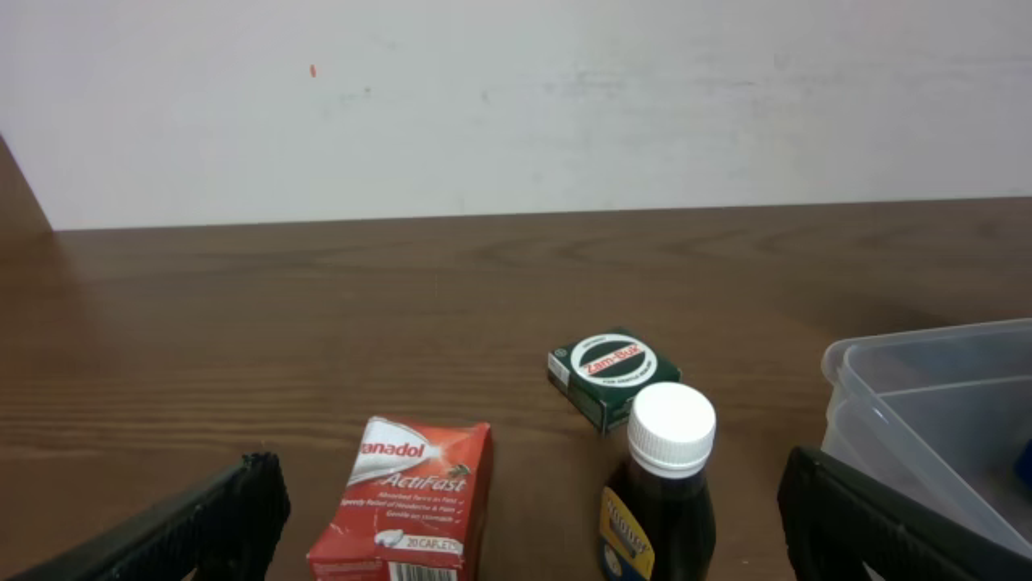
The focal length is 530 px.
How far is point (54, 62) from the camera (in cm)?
56.1
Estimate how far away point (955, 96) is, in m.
0.546
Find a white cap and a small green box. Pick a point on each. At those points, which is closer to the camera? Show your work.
White cap: pixel (671, 426), depth ≈ 18.1 cm
Small green box: pixel (607, 365), depth ≈ 34.3 cm
Comparison: 18.1 < 34.3
Closer: white cap
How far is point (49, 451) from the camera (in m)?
0.331
